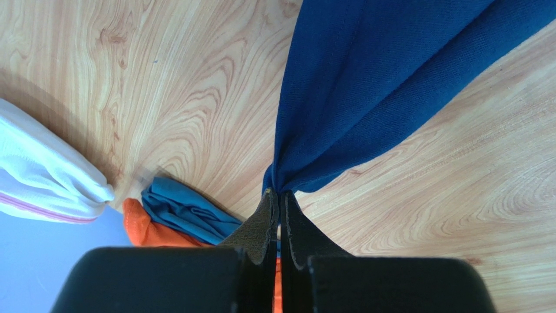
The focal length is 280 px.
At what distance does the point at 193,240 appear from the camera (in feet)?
1.00

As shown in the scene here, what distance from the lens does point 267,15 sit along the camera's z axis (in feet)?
0.53

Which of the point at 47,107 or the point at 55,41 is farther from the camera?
the point at 47,107

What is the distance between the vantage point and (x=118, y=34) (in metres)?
0.20

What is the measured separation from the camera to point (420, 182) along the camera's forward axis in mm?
210

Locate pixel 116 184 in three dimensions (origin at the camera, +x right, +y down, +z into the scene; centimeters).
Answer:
(-21.5, 3.3, 36.3)

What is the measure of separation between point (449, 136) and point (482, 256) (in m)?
0.14

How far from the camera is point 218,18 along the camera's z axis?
172mm

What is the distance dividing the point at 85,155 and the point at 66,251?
17.9cm

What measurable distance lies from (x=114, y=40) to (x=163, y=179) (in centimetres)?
14.4

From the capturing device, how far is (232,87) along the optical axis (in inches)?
8.02

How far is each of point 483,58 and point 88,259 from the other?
0.550 feet

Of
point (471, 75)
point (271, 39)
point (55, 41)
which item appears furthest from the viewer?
point (55, 41)

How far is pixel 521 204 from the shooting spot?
19.5 cm

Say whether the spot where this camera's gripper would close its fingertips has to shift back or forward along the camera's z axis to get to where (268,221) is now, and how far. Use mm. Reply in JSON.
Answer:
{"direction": "back", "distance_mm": 54}

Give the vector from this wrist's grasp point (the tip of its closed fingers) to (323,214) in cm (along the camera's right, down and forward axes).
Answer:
(4.1, 3.5, 12.3)

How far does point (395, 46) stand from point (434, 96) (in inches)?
1.34

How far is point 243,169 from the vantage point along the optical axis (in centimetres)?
26.3

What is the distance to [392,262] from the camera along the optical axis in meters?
0.03

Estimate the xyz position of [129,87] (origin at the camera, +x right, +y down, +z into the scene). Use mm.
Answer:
(-129, -61, 236)

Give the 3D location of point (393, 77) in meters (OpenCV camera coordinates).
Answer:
(0.058, -0.043, 0.146)

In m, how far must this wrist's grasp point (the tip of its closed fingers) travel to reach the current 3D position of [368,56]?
0.09

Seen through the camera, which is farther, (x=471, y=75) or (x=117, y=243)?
(x=117, y=243)

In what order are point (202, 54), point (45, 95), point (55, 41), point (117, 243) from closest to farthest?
1. point (202, 54)
2. point (55, 41)
3. point (45, 95)
4. point (117, 243)

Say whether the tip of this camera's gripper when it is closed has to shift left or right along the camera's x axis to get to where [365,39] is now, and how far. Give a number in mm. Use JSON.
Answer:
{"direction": "right", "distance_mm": 46}

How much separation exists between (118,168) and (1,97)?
140 millimetres
